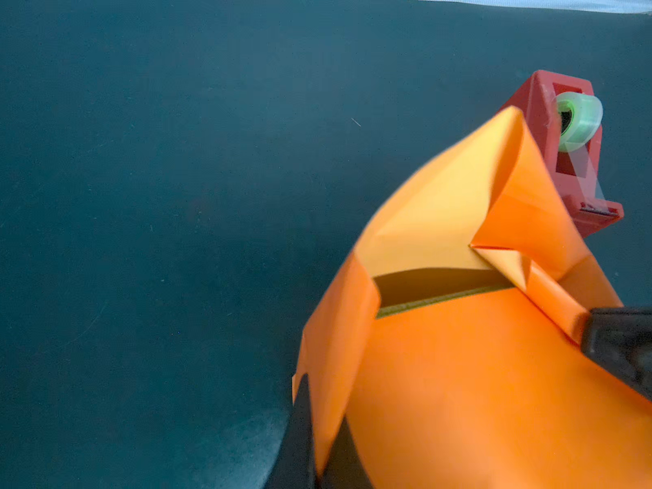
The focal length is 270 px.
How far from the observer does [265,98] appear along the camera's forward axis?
0.296m

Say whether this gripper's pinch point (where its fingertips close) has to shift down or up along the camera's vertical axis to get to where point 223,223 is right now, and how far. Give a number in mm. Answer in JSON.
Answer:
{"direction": "up", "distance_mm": 66}

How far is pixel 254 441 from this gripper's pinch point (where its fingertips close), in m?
0.140

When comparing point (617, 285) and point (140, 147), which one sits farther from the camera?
point (617, 285)

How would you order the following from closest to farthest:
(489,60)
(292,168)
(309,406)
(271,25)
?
(309,406) → (292,168) → (271,25) → (489,60)

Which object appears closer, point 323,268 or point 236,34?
point 323,268

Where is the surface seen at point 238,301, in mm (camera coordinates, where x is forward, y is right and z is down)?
(226, -74, 44)

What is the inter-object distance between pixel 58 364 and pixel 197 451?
0.119 m

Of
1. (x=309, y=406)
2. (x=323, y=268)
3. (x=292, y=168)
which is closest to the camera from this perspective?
(x=309, y=406)

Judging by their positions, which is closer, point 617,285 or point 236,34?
point 617,285

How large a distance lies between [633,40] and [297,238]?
23.54 inches

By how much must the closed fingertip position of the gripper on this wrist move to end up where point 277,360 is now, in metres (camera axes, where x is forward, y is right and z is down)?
(0.121, -0.033, 0.037)

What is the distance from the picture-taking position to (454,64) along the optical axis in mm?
359

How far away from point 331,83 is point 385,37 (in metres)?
0.113

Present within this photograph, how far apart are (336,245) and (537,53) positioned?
404 mm

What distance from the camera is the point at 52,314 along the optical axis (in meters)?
0.201

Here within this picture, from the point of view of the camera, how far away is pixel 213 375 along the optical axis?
20.6cm

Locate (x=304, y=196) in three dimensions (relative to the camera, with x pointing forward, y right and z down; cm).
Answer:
(26.6, -2.2, -4.4)

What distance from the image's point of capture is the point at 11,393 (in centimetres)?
18.3

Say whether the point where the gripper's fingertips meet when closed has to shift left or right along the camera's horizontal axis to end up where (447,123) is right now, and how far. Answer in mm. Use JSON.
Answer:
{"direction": "right", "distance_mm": 146}

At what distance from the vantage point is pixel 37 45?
27.6cm

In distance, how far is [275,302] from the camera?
0.230 m

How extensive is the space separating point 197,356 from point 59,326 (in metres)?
0.106

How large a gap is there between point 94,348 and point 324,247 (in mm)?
194

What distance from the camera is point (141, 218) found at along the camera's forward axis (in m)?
0.234

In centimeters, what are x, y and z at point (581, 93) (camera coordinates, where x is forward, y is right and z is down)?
(25.0, 22.5, -12.4)

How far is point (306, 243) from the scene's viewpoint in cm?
25.1
